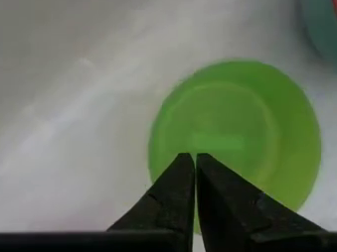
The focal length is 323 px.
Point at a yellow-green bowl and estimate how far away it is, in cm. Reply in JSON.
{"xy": [233, 133], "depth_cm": 26.7}
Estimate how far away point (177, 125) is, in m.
0.26
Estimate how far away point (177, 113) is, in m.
0.26
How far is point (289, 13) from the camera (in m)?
0.28
